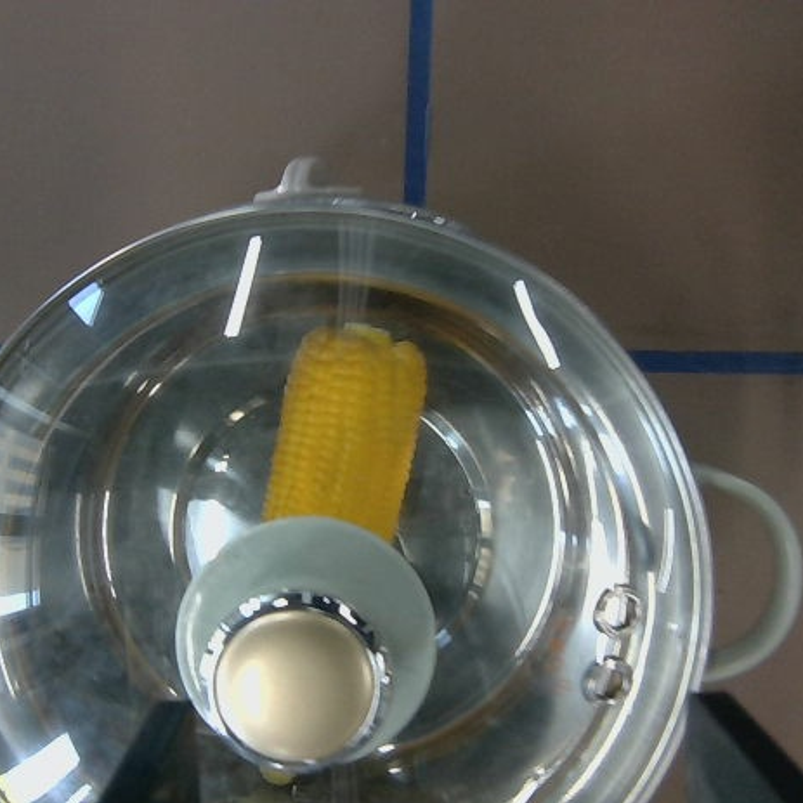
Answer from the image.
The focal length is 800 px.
1. In the eye-in-hand camera, how far vertically is the corn at (354, 399) from the gripper's approach line?
A: down 5.4 cm
B: up 5.4 cm
B
2. After a 20 cm push forward along its pointing axis, is the end effector still shy of the pot at (477, 659)?
A: No
B: Yes
A
3. Is the corn at (354, 399) to your left, gripper-wise?
A: No
B: Yes
B
4. In gripper-forward terms, how far away is the corn at (354, 399) from the tips?
A: 11.9 cm
B: 23.7 cm
A
5. You're trying to reach the pot at (477, 659). Move left or right?
A: left
B: right
B
